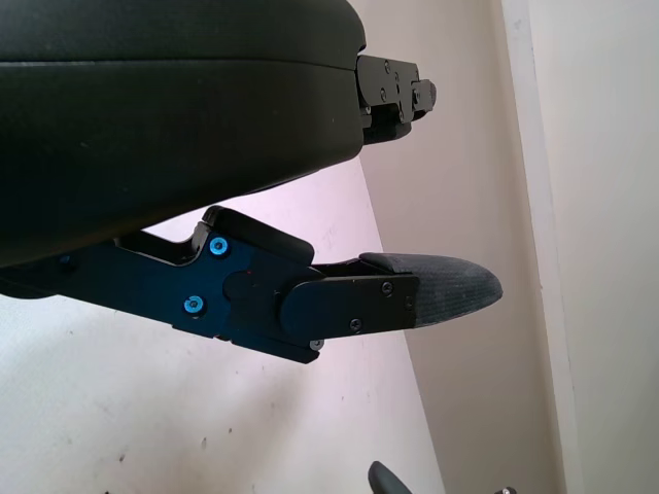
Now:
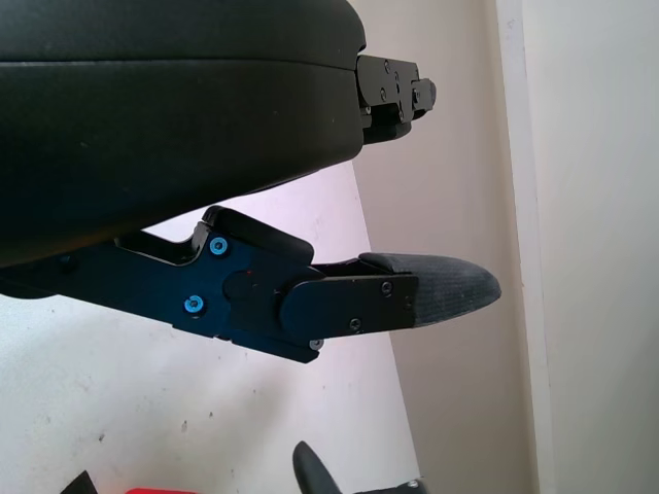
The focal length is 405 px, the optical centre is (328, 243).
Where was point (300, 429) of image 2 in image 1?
[319, 441]
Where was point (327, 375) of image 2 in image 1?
[345, 386]
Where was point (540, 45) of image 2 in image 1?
[548, 44]
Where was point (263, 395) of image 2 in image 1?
[281, 408]
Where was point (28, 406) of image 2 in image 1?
[49, 428]
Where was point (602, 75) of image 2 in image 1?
[615, 71]
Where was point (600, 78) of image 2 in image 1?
[612, 74]
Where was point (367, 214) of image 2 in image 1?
[379, 221]
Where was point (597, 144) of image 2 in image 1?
[612, 141]
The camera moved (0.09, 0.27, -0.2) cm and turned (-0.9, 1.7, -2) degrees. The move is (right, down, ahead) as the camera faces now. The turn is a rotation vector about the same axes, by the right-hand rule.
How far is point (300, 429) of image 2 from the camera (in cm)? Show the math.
Same point in image 1: (319, 441)
Lens distortion: small
Without the rotation = (319, 441) rotated by (0.9, -1.7, 2) degrees = (300, 433)
Parallax in y = 433 - 429 = 4 px, too small to triangulate
Depth by eye ≈ 37.0 cm
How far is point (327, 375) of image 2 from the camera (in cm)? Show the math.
Same point in image 1: (345, 386)
Lens distortion: small
Without the rotation = (345, 386) rotated by (0.9, -1.7, 2) degrees = (328, 379)
Parallax in y = 379 - 375 = 4 px, too small to triangulate
Depth by eye ≈ 44.6 cm
